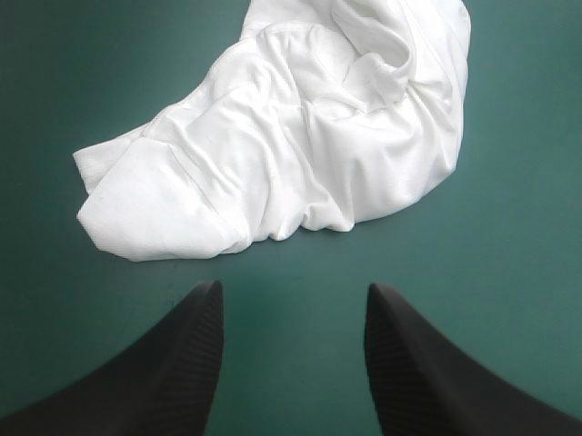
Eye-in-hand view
(1) How close are the fingertips to the T-shirt located at (300, 137), distance-wise (millimeters)?
Solution: 231 millimeters.
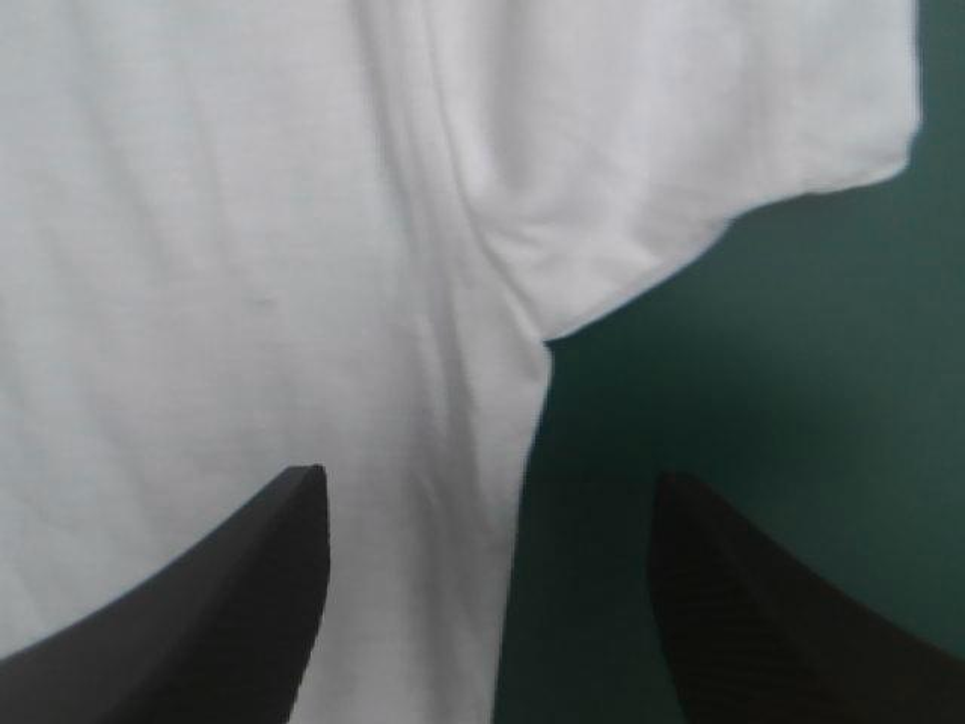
(2) How close are the fingertips to the T-shirt located at (228, 227), distance-wise (millimeters)?
Solution: 75 millimeters.
